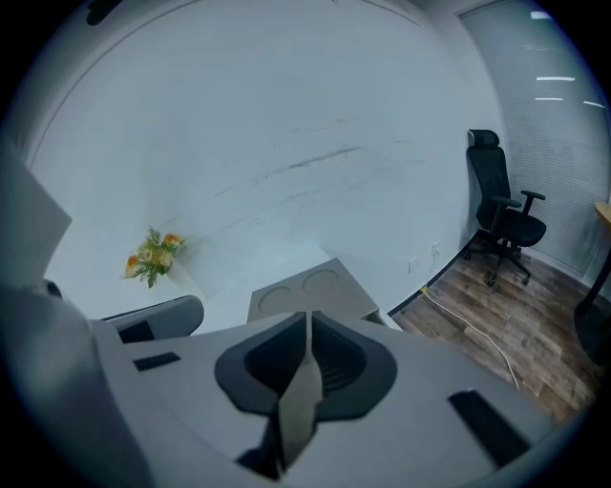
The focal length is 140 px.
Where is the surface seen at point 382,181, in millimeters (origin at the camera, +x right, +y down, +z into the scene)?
(299, -247, 523)

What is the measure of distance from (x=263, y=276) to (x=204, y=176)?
1.224ft

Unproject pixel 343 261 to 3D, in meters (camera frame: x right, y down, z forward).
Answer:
(0.145, 0.080, 0.588)

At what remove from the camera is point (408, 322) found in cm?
77.8

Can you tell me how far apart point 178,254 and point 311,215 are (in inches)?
19.29

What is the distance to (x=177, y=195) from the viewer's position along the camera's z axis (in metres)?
0.350

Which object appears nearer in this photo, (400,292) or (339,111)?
(339,111)

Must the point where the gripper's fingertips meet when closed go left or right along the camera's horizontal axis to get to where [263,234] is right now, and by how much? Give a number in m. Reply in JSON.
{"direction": "left", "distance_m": 0.144}

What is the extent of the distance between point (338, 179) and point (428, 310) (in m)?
1.046

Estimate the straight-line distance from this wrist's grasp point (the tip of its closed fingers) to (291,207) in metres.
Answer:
0.399

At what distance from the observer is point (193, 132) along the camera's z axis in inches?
11.96

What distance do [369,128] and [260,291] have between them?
66.2 cm

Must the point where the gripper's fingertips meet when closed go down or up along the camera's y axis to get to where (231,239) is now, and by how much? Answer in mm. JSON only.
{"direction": "up", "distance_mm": 62}

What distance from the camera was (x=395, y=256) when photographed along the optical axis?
2.216 feet

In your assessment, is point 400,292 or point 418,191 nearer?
point 418,191

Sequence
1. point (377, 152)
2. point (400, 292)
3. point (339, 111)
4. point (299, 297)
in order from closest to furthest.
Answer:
point (299, 297)
point (339, 111)
point (377, 152)
point (400, 292)

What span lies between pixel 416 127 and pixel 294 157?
633 mm

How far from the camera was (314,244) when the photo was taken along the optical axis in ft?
1.737

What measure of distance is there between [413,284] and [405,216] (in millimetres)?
510

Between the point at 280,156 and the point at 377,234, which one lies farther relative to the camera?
the point at 377,234

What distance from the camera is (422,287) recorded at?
0.867 metres

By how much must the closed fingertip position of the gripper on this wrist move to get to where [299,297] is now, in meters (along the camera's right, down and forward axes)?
(-0.011, 0.056, 0.166)

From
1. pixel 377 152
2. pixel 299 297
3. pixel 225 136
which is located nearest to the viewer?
pixel 299 297

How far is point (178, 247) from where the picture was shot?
0.347 meters

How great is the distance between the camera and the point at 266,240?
47.7 cm

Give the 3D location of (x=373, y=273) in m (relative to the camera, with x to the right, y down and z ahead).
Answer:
(0.320, 0.150, 0.664)

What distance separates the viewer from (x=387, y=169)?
51.1 centimetres
